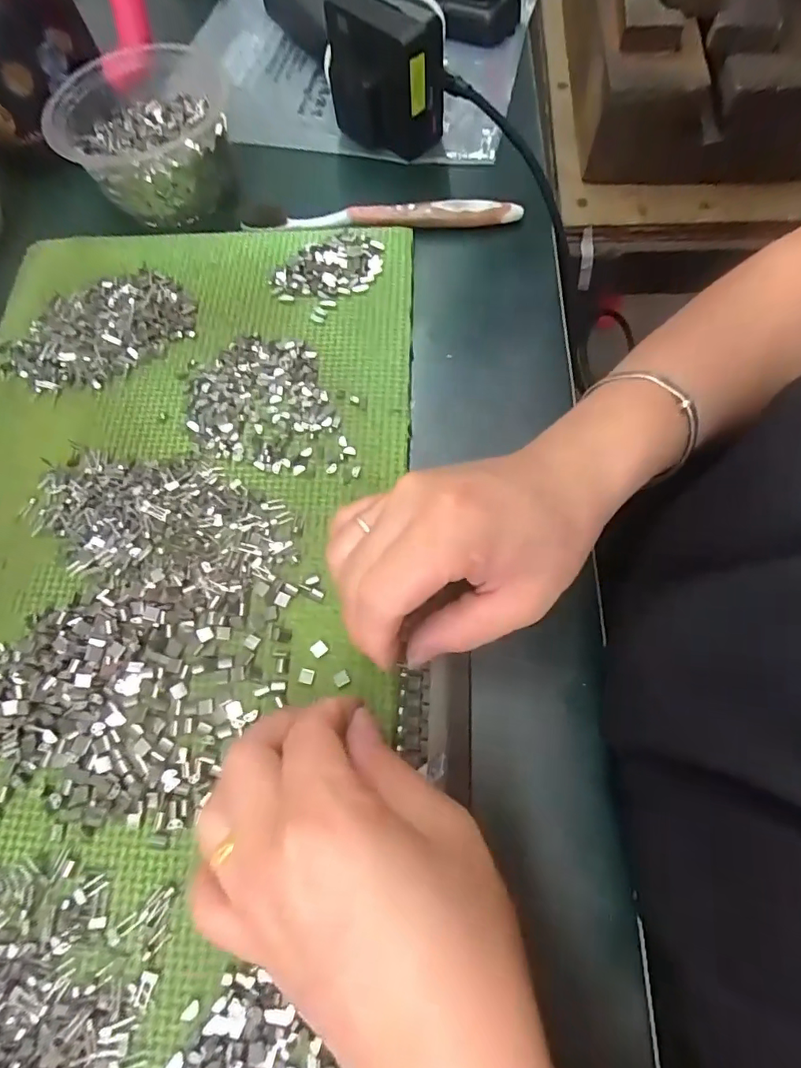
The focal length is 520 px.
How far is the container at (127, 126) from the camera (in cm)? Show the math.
Edge pixels: (42, 135), (228, 135)
Physical span across the view ≈ 12.3 cm
Apparent span = 228 - 42 = 186 px
Distance from the camera = focal length * physical span / apparent span = 520 * 12.3 / 186 = 34.4 cm
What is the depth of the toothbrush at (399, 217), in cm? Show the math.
Edge pixels: (254, 215), (523, 214)
Physical span across the view ≈ 17.4 cm
Apparent span = sqrt((523 - 254)^2 + (215 - 214)^2) = 269 px
Distance from the camera = focal length * physical span / apparent span = 520 * 17.4 / 269 = 33.6 cm
